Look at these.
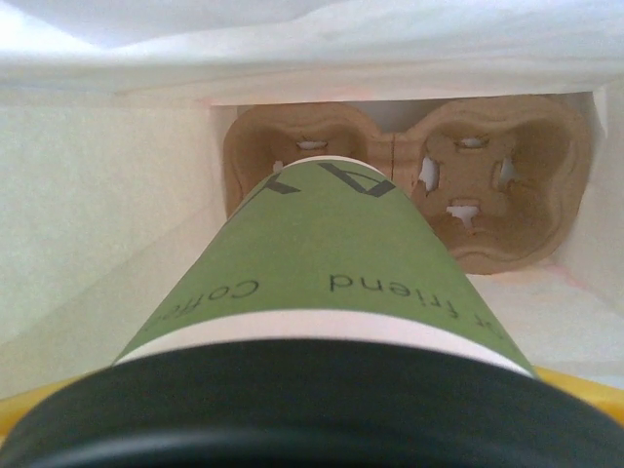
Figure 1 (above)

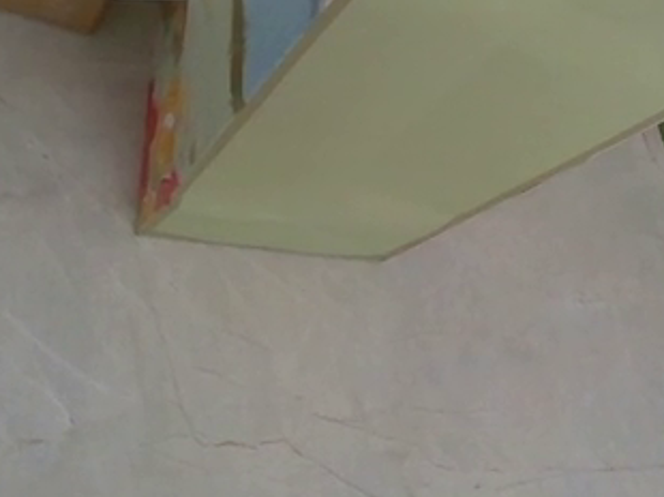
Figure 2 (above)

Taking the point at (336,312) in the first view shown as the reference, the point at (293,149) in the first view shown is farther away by 7.5 inches.
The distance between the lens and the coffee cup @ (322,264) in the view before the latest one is 3.0 inches.
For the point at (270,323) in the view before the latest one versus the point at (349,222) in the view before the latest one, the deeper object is the point at (349,222) in the view before the latest one.
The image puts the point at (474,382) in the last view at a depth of 15.3 inches.
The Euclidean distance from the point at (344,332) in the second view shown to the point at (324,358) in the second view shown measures 0.6 inches.
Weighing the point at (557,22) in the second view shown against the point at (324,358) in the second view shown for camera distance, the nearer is the point at (557,22) in the second view shown.
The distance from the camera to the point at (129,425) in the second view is 12.8 inches.
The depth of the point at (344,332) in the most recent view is 14.5 inches.
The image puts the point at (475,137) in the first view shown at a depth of 9.8 inches.
